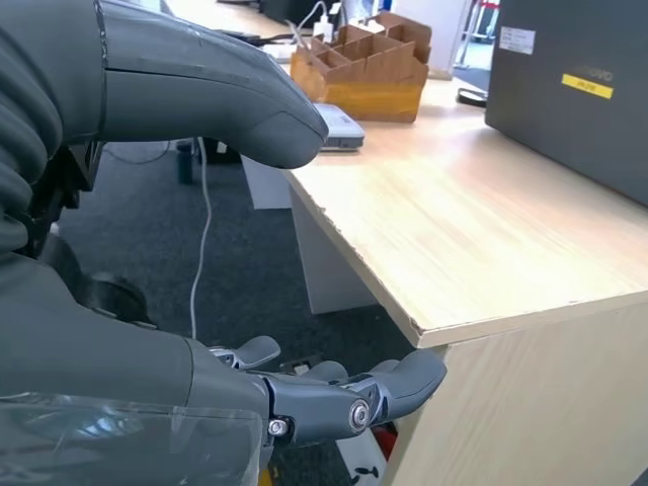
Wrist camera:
Given the spot at pixel <118, 171> and the spot at pixel <603, 433>, return the one farther from the camera.
Options: the spot at pixel <118, 171> | the spot at pixel <603, 433>
Answer:
the spot at pixel <118, 171>
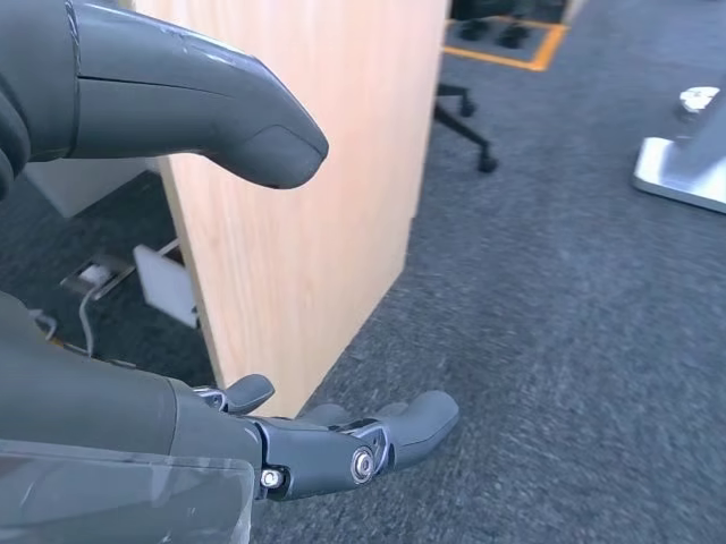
Given the spot at pixel <62, 196> and the spot at pixel <615, 25>, return the one farther from the camera.
Options: the spot at pixel <615, 25> | the spot at pixel <62, 196>
Answer:
the spot at pixel <615, 25>
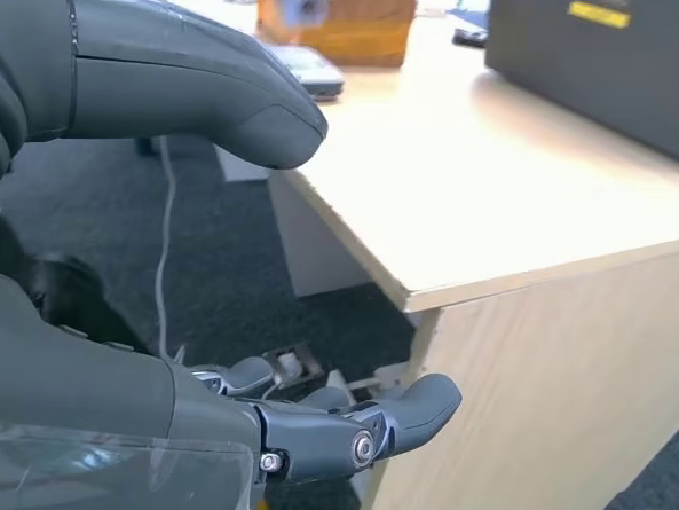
Given the spot at pixel <405, 117> and the spot at pixel <473, 190>, return the one farther from the camera.
Options: the spot at pixel <473, 190> | the spot at pixel <405, 117>
Answer:
the spot at pixel <405, 117>
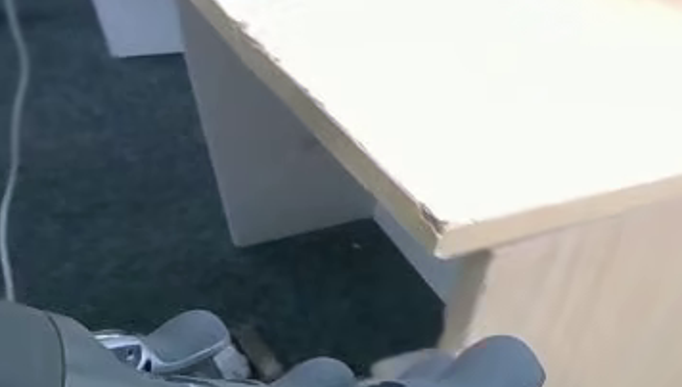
Given the spot at pixel <20, 77> and the spot at pixel <652, 221>, return the one farther from the camera.
Options: the spot at pixel <20, 77> | the spot at pixel <652, 221>
Answer:
the spot at pixel <20, 77>
